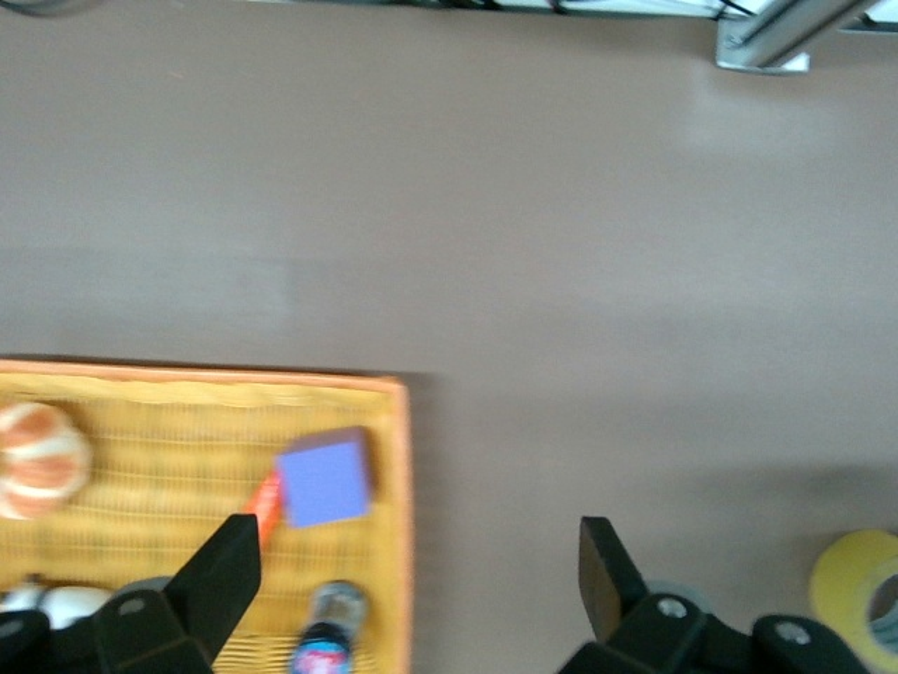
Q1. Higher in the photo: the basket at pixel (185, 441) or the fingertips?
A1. the basket at pixel (185, 441)

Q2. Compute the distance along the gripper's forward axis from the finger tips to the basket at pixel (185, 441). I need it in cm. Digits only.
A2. 31.8

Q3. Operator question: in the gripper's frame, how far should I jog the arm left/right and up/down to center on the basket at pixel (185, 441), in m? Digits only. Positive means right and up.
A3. [-0.231, -0.054]

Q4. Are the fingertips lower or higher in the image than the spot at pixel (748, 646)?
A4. higher

